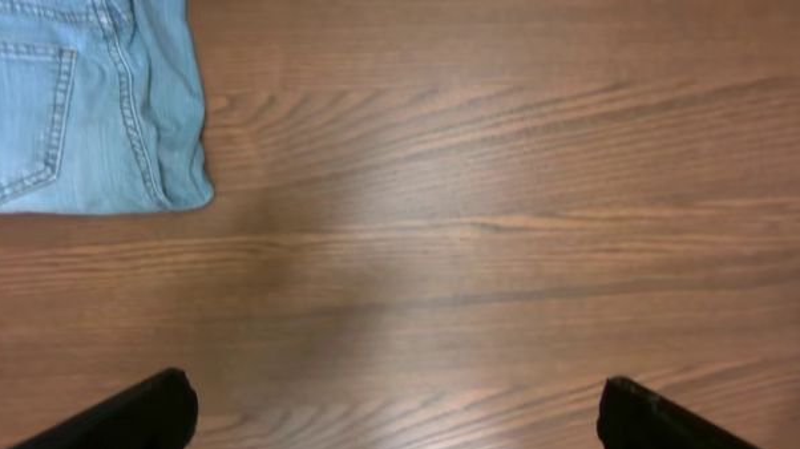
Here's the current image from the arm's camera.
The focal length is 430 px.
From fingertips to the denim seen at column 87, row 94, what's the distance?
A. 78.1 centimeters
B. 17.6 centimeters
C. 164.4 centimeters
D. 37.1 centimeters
D.
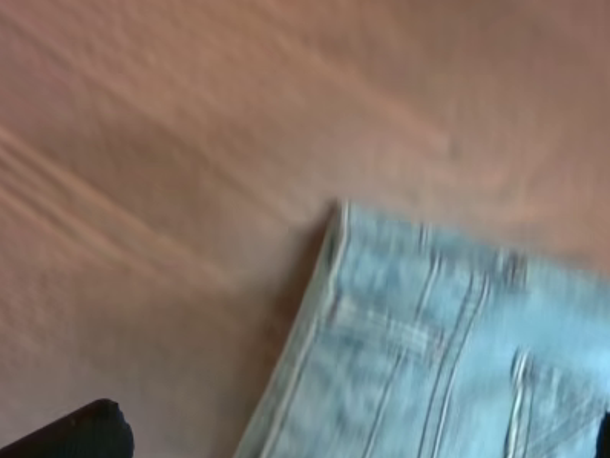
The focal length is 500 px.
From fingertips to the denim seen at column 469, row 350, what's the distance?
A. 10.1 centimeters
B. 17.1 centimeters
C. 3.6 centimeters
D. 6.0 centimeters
B.
